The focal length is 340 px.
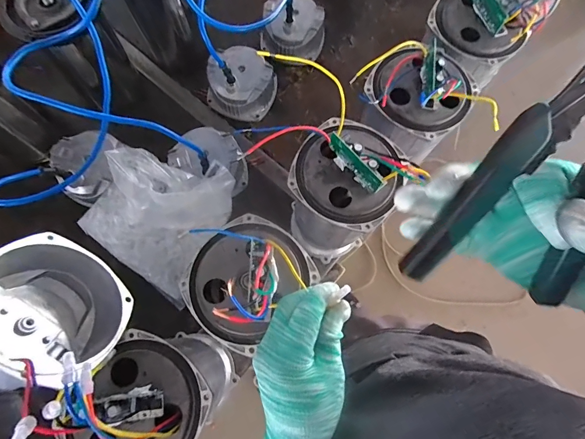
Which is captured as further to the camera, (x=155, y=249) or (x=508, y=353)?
(x=508, y=353)

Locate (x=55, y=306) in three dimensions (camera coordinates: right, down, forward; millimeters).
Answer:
(-265, 98, 377)

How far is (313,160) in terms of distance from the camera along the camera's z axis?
40.9 cm

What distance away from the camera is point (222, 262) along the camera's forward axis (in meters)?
0.376

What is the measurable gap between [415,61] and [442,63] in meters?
0.048

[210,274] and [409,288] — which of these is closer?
[210,274]

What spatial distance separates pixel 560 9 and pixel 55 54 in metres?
2.741

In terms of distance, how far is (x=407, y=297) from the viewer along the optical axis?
1.368 metres

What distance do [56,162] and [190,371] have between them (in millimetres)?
443

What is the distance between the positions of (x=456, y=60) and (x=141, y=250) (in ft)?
1.803

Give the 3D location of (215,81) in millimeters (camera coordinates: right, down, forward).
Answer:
(-145, -260, 633)

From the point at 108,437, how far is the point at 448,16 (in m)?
0.638

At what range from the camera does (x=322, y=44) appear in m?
0.732

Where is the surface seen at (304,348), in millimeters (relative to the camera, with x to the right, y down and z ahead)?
(10, 106, 278)

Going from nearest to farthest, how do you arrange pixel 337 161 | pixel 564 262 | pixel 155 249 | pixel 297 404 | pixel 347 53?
pixel 564 262, pixel 297 404, pixel 337 161, pixel 155 249, pixel 347 53

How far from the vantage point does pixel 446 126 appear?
0.430m

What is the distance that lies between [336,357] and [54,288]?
32.7 centimetres

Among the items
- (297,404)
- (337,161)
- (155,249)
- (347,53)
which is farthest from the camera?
(347,53)

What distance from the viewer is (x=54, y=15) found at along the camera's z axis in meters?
0.509

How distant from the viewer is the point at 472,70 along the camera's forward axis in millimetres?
473

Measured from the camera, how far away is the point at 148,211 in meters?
0.497

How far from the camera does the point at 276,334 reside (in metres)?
0.293

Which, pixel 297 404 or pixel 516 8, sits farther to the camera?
pixel 516 8
